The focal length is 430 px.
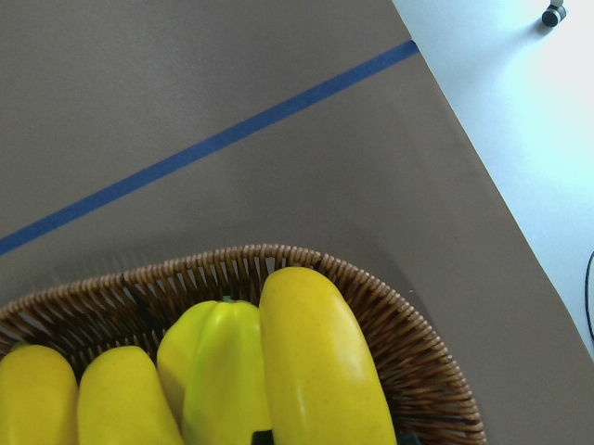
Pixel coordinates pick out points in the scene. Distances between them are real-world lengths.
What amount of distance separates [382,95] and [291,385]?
214mm

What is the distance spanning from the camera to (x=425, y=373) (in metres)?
0.246

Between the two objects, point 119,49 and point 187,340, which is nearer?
point 187,340

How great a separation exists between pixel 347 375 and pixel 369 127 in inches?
7.42

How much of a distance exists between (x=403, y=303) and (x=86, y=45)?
286 millimetres

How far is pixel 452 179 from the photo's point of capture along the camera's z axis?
288 mm

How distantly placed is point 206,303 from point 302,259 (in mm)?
61

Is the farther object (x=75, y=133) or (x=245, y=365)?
(x=75, y=133)

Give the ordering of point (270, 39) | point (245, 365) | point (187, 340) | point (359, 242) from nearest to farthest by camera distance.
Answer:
point (245, 365), point (187, 340), point (359, 242), point (270, 39)

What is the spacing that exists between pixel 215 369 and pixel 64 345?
12.0cm

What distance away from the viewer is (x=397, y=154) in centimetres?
29.1

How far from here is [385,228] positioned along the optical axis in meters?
0.285

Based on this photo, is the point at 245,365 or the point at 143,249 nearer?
the point at 245,365

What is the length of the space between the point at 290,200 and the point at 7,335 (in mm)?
187

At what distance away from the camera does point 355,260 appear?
28.3 centimetres

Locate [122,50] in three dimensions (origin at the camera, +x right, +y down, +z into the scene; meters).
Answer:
(-0.127, -0.124, 0.311)

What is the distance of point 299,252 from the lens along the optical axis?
0.256 m

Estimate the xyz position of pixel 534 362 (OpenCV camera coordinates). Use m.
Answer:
(0.151, 0.090, 0.272)

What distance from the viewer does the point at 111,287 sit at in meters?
0.252

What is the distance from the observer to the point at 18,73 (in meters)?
0.312

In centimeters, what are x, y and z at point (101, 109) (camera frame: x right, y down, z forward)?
(-14.0, -8.0, 30.6)

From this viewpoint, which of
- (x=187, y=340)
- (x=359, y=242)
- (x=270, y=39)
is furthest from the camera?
(x=270, y=39)

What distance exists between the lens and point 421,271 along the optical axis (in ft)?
0.923
